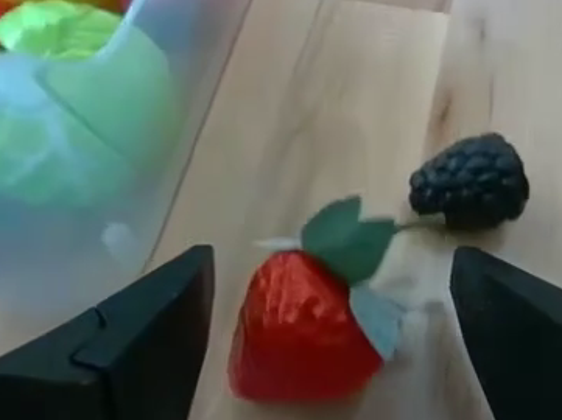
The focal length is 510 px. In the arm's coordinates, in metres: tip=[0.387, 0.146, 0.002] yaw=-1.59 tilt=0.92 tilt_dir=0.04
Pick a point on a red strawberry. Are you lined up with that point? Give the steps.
Red strawberry: pixel (298, 327)
Spot straight below the gripper: (344, 273)
Gap right in the image ~ -0.009 m
Gap up in the image ~ -0.015 m
Image right, in the arm's axes = (cos(yaw), sin(yaw)) = (cos(-1.59), sin(-1.59)) = (-0.019, -1.000)
Image up, in the arm's axes = (-sin(yaw), cos(yaw)) = (1.000, -0.019)
Move = gap right * image right + gap up * image up = -0.009 * (-0.019, -1.000) + (-0.015) * (1.000, -0.019) = (-0.015, 0.009) m
New position = tip + move = (0.387, 0.146) + (-0.015, 0.009) = (0.372, 0.155) m
Distance to move = sqrt((-0.015)**2 + 0.009**2) = 0.017 m
Lined up (within 0.02 m)? 0.017 < 0.02, so yes
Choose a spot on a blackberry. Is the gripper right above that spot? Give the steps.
Blackberry: pixel (467, 181)
Spot straight below the gripper: (344, 273)
Gap right in the image ~ 0.029 m
Gap up in the image ~ 0.020 m
Image right, in the arm's axes = (cos(yaw), sin(yaw)) = (cos(-1.59), sin(-1.59)) = (-0.019, -1.000)
Image up, in the arm's axes = (-sin(yaw), cos(yaw)) = (1.000, -0.019)
Move = gap right * image right + gap up * image up = 0.029 * (-0.019, -1.000) + 0.020 * (1.000, -0.019) = (0.019, -0.029) m
New position = tip + move = (0.387, 0.146) + (0.019, -0.029) = (0.406, 0.117) m
Distance to move = sqrt(0.019**2 + (-0.029)**2) = 0.035 m
Lined up (within 0.02 m)? 0.035 >= 0.02, so no
